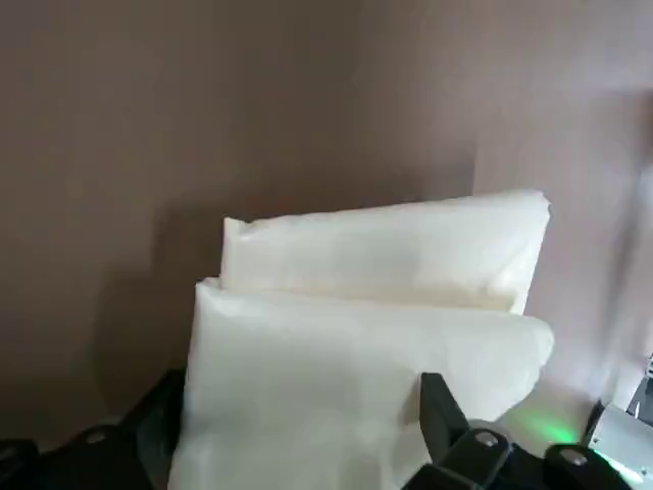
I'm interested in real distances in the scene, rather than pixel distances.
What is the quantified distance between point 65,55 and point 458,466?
5.38 inches

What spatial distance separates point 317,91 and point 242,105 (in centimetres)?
3.4

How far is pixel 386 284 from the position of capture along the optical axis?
6.20 inches

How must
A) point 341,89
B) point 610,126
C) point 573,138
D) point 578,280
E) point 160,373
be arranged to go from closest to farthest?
point 160,373 → point 341,89 → point 573,138 → point 610,126 → point 578,280

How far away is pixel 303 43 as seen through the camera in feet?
0.47

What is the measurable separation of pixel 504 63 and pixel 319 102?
147 millimetres

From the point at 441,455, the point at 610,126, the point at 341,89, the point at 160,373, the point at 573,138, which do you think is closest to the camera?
the point at 441,455

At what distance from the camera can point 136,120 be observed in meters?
0.11

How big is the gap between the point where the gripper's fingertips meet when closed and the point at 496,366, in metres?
0.08

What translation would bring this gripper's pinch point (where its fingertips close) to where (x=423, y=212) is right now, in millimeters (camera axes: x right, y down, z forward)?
(47, -66, 4)

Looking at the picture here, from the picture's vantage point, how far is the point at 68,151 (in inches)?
4.13

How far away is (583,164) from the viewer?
36.5 centimetres

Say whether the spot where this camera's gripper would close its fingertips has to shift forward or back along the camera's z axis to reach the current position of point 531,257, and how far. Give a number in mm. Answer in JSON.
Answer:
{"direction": "forward", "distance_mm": 30}

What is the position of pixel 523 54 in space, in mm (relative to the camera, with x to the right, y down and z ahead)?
(124, -125, 249)

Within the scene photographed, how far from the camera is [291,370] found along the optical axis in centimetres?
13.4

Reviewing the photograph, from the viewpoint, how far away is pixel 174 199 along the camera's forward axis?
0.413 feet

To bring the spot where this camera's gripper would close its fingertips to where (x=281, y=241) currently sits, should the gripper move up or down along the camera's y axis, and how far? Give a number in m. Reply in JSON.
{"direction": "up", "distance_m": 0.054}

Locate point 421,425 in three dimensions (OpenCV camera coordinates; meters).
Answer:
(0.033, 0.061, 0.138)

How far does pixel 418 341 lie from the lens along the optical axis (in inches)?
5.82

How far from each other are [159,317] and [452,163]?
0.17 metres

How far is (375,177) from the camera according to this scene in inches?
7.25

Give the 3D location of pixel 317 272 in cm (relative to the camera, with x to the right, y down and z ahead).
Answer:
(-0.4, 0.8, 14.7)

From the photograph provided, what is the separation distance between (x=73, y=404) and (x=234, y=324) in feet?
0.18

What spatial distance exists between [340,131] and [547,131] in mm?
209

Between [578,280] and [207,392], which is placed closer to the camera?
[207,392]

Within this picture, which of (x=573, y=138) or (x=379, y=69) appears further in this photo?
(x=573, y=138)

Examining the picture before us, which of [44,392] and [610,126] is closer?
[44,392]
